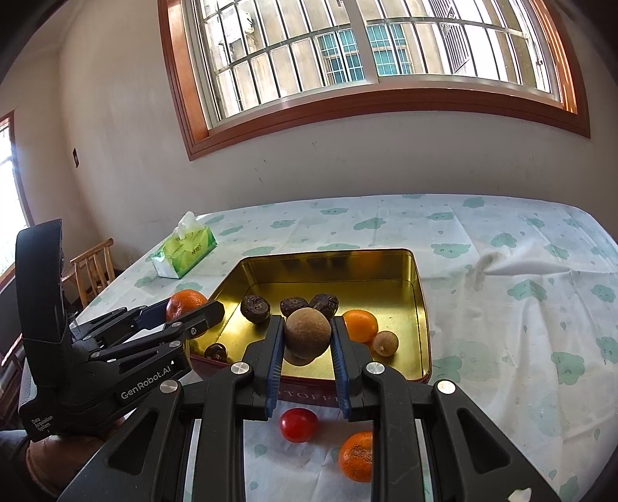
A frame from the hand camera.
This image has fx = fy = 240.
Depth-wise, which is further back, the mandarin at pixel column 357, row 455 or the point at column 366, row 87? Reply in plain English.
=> Of the two, the mandarin at pixel column 357, row 455 and the point at column 366, row 87, the farther is the point at column 366, row 87.
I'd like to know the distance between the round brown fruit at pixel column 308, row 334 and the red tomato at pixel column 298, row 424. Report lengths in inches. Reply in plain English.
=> Measured in 3D, the distance from the round brown fruit at pixel column 308, row 334 to the red tomato at pixel column 298, row 424 is 3.9 inches.
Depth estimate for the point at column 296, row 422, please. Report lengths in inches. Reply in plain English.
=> The point at column 296, row 422 has a depth from the camera of 5.9 inches.
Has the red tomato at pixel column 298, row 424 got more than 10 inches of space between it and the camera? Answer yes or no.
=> No
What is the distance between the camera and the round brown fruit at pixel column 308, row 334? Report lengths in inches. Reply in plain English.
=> The depth of the round brown fruit at pixel column 308, row 334 is 4.2 inches.
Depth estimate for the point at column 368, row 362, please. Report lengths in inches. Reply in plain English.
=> Looking through the camera, the point at column 368, row 362 is about 3.3 inches away.
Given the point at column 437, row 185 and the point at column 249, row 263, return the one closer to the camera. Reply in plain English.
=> Between the point at column 249, row 263 and the point at column 437, row 185, the nearer to the camera turns out to be the point at column 249, row 263.
